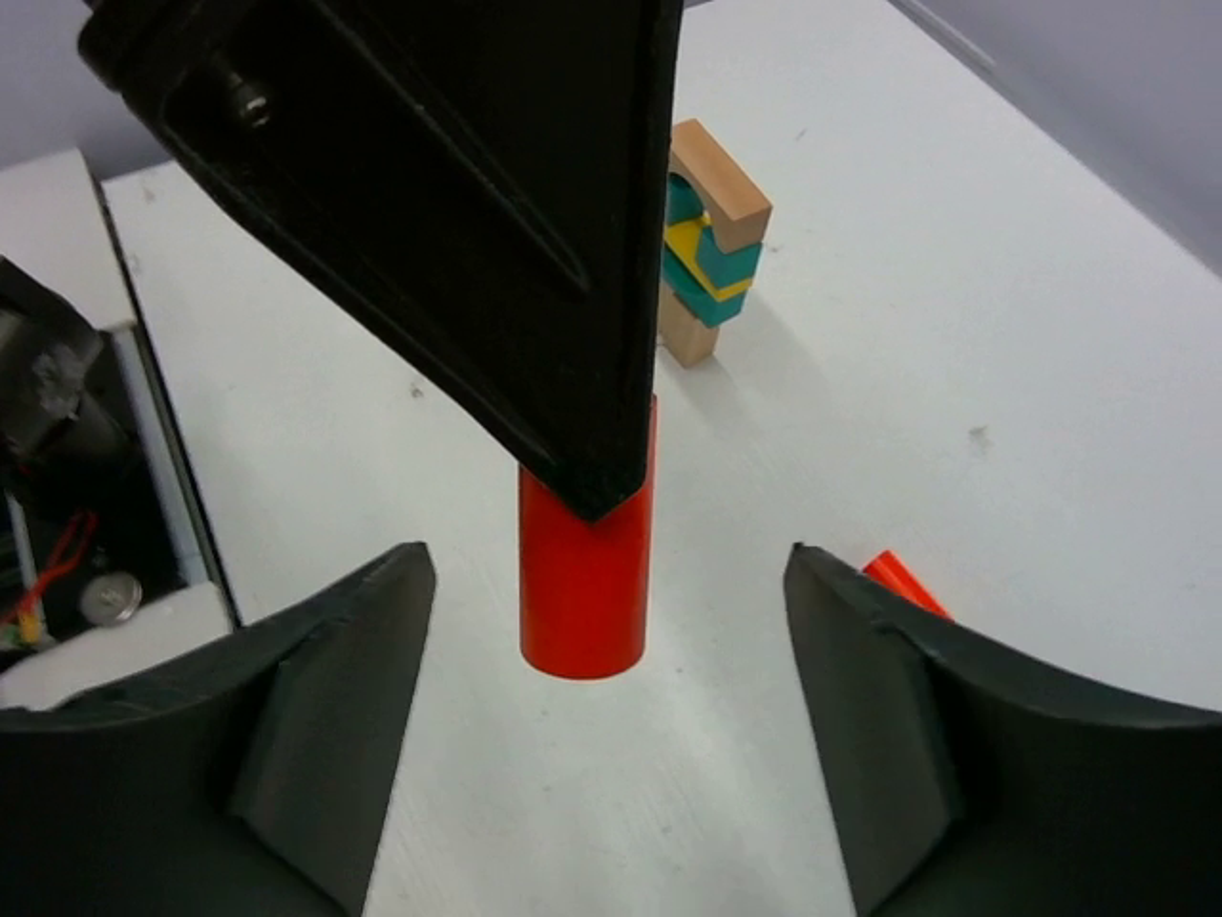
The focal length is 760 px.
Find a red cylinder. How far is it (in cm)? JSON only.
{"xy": [583, 574], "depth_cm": 12.7}
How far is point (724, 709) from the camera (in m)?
0.384
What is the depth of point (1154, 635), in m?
0.411
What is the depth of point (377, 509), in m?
0.434
